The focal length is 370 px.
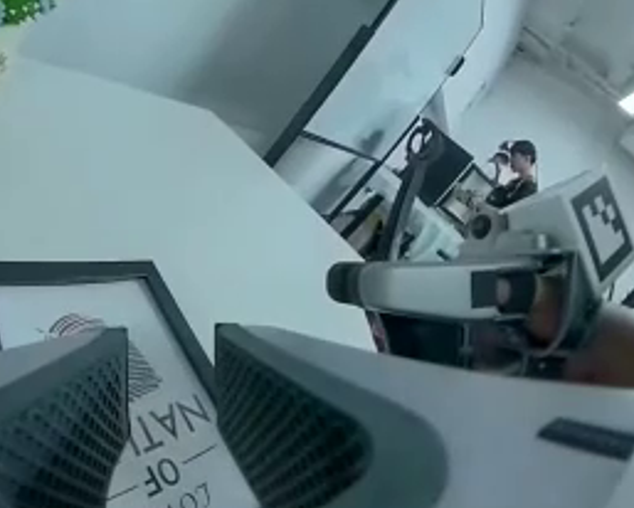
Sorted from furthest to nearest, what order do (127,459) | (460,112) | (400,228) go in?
(460,112)
(400,228)
(127,459)

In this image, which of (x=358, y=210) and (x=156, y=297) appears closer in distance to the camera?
(x=156, y=297)

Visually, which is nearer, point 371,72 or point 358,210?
point 371,72

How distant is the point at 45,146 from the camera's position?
0.280 m

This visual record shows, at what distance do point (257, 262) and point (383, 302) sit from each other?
25.9 cm

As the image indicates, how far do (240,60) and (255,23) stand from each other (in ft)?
0.395

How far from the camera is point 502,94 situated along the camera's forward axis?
4.418 m

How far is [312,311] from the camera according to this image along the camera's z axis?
0.461 meters

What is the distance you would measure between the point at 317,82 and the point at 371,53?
20.92 inches

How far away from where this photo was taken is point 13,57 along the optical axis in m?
0.267

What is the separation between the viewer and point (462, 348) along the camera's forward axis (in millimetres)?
248

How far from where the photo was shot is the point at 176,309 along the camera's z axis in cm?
27.1

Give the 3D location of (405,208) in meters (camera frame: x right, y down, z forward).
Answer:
(0.348, -0.168, 1.524)

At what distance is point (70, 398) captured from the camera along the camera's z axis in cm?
7.7

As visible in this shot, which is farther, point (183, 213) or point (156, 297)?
point (183, 213)

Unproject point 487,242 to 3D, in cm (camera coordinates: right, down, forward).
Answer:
(11.8, -0.4, 27.3)

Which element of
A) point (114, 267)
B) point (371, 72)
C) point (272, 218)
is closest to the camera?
point (114, 267)

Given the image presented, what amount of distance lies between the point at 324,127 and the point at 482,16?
1228 mm

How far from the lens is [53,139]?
29.6 cm

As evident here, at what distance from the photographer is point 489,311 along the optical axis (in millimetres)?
215

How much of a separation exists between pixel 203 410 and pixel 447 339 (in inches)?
6.05

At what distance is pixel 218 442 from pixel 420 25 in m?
1.247

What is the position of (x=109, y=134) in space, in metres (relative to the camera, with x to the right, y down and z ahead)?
(-0.251, -0.142, 0.392)
